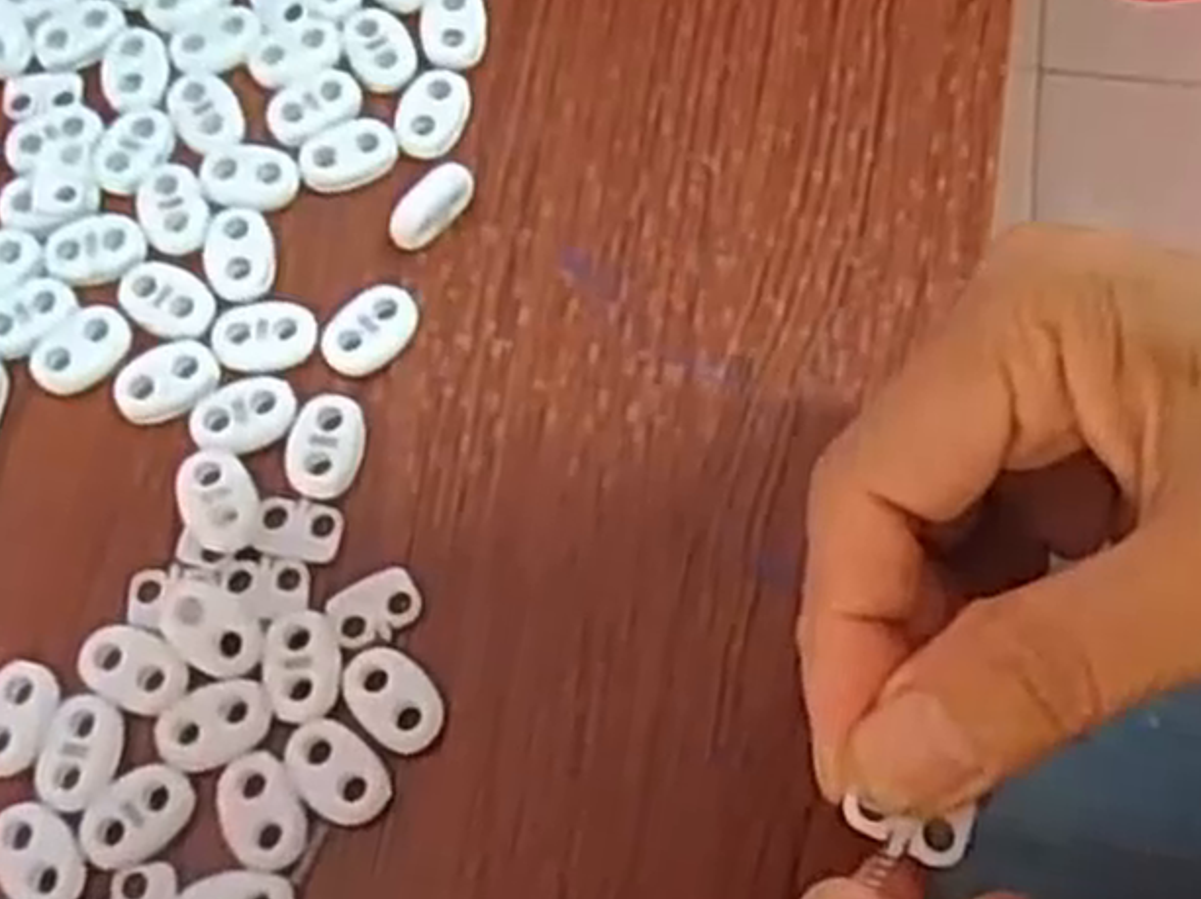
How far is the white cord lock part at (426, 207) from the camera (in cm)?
34.9
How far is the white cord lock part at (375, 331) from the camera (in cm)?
34.1
